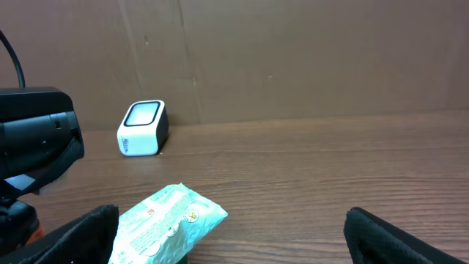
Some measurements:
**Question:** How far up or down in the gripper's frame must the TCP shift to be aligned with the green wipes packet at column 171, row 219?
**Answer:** Down by 0.077m.

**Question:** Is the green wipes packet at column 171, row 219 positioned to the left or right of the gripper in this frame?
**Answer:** Left.

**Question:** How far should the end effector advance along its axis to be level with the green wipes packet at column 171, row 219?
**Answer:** 0.076m.

